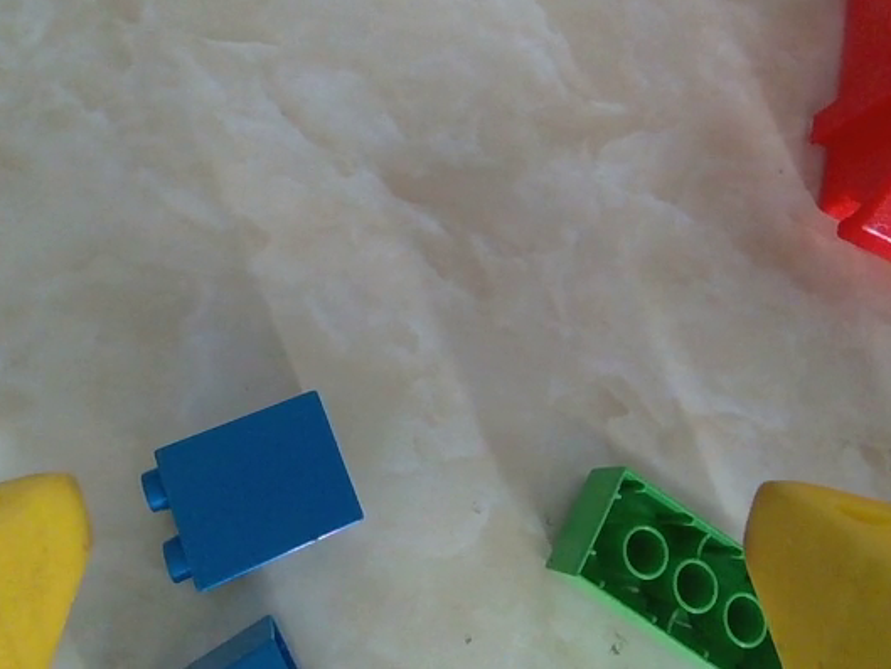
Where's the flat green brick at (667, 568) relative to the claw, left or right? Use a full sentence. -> Measured against the claw, the flat green brick at (667, 568) lies right.
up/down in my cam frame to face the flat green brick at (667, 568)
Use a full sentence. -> As shown by the wrist cam, the gripper reaches the flat green brick at (667, 568) in aim by moving down.
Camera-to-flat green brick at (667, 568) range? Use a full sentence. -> Seen from the camera, the flat green brick at (667, 568) lies at a depth of 17.4 cm.
